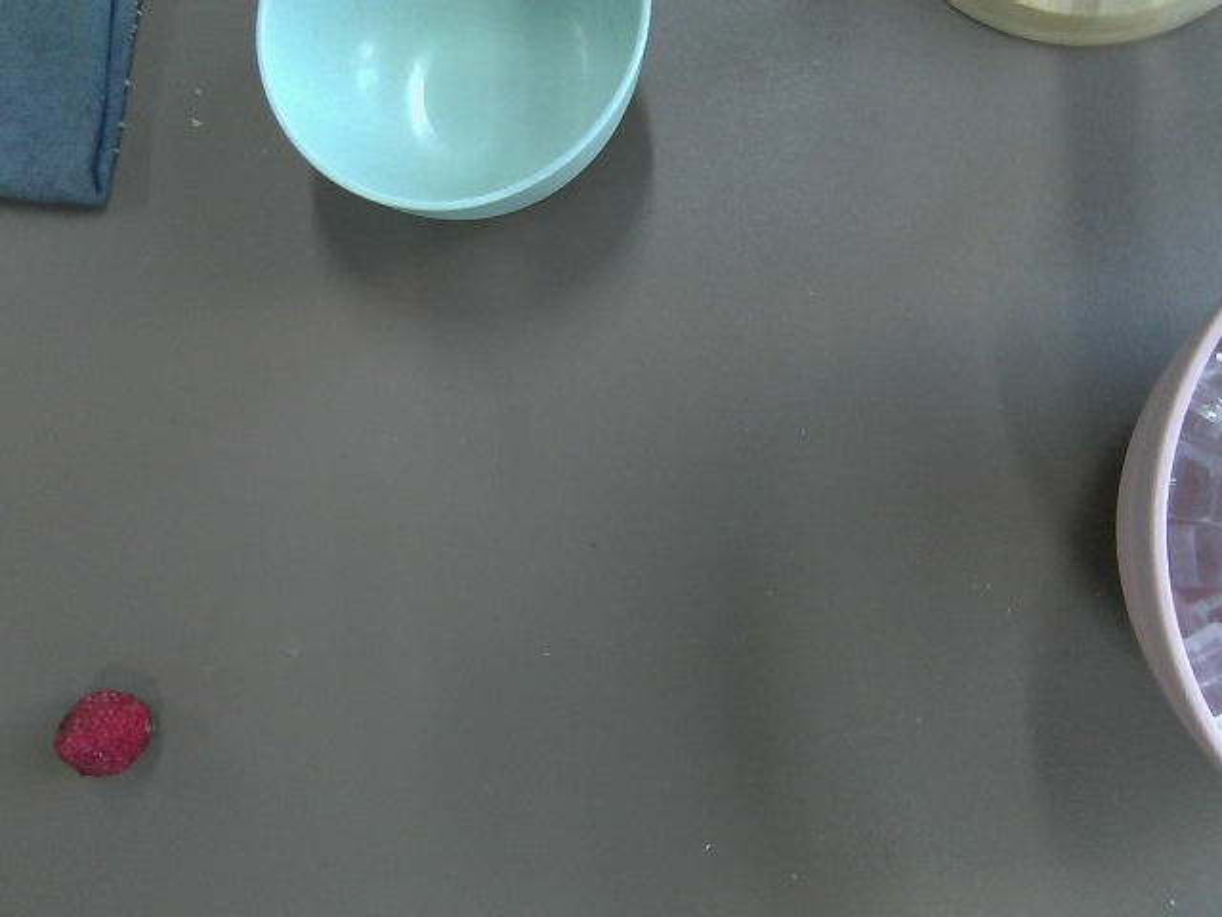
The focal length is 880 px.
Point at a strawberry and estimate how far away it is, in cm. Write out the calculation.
Position in the image: (104, 734)
Endpoints: (73, 709), (138, 758)
Apparent span = sqrt((138 - 73)^2 + (758 - 709)^2) = 81 px
Physical span ≈ 3.0 cm
Distance = focal length * physical span / apparent span = 880 * 3.0 / 81 = 32.6 cm
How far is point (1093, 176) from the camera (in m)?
0.315
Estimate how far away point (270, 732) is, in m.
0.340
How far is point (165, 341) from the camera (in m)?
0.359
